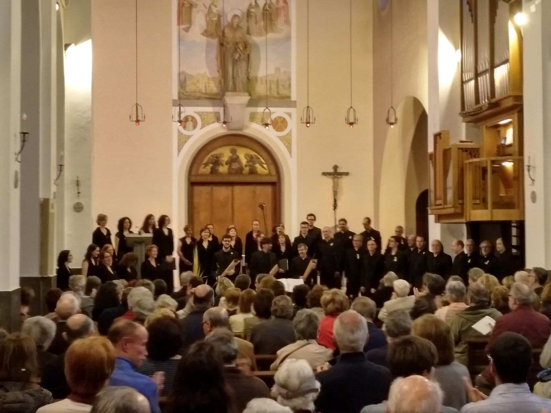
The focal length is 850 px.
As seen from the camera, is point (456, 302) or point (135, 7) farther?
point (135, 7)

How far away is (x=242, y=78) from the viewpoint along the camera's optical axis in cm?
1844

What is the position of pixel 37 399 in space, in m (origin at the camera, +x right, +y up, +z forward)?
(-1.07, -0.87, 3.85)

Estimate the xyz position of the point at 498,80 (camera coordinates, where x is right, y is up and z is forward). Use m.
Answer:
(3.21, 1.81, 12.23)

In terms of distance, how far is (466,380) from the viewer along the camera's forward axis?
4270 mm

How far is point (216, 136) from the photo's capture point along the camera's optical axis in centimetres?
1880

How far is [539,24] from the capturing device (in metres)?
10.7

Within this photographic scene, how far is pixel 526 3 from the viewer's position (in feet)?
36.3

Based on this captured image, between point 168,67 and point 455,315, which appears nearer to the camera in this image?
point 455,315

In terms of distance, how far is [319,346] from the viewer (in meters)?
5.48

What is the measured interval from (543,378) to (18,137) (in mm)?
6279

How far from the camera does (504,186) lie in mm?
12312

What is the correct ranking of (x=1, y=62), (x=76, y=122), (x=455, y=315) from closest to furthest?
(x=455, y=315) < (x=1, y=62) < (x=76, y=122)

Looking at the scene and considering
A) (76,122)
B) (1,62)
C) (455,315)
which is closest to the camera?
(455,315)

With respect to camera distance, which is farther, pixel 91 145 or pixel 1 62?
pixel 91 145

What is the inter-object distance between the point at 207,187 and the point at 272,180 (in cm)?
146

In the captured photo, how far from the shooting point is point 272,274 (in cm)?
1259

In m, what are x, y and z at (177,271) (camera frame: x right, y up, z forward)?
(-2.07, -1.36, 17.95)

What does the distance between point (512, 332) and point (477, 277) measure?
5008mm

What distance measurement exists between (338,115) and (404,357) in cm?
1562

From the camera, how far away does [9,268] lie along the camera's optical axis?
8414 millimetres

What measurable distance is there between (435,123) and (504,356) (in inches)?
425

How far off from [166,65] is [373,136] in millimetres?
4848
